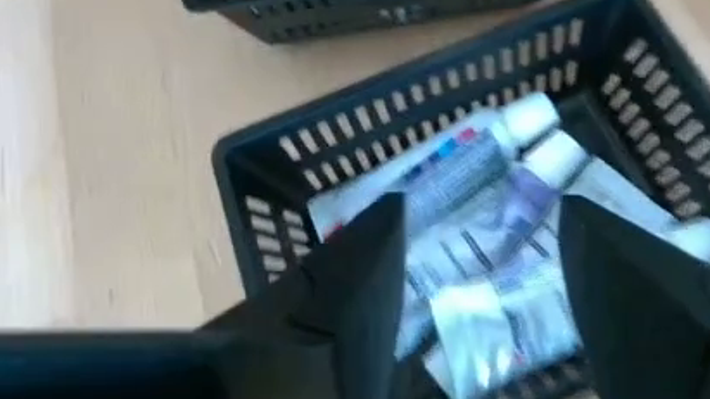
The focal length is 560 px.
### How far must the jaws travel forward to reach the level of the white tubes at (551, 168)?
Around 0.089 metres to go.

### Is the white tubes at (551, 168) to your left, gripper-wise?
Nope

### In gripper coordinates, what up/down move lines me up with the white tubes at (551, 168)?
The gripper should go 0.031 metres down.

